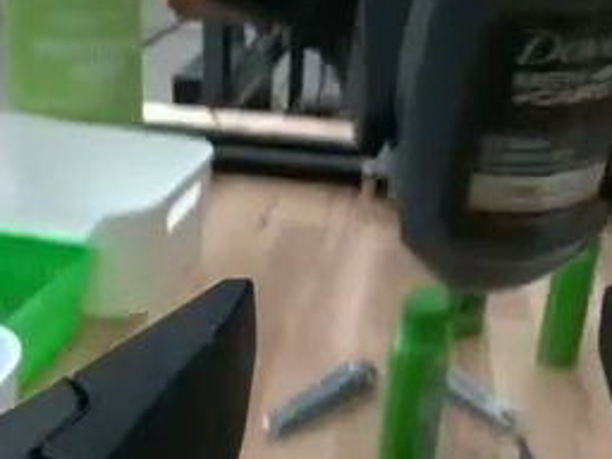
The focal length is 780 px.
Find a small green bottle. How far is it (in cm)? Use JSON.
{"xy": [419, 352], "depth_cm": 35.8}
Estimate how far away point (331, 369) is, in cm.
46.8
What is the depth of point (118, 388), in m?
0.073
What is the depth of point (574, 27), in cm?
10.8
